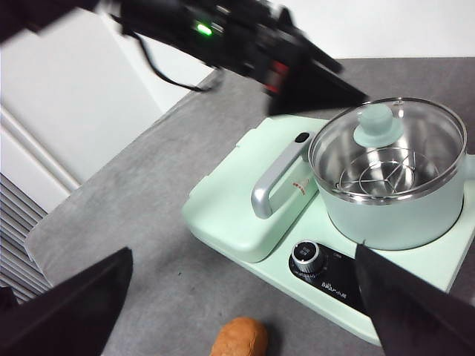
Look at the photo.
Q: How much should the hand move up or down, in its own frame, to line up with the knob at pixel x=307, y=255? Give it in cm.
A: down by 15.2
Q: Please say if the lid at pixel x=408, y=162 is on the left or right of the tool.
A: right
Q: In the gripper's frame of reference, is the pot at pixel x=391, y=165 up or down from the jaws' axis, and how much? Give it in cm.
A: down by 6.2
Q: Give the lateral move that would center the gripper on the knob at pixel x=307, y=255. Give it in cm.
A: right by 7.4
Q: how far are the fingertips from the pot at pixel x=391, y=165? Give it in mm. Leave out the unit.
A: 339
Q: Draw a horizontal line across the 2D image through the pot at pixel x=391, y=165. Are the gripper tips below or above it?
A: below
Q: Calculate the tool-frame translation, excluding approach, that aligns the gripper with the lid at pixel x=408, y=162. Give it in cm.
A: right by 19.3 and down by 5.5
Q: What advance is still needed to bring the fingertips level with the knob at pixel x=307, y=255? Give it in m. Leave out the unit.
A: 0.223
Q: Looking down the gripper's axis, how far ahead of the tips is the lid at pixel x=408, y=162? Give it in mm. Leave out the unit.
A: 269
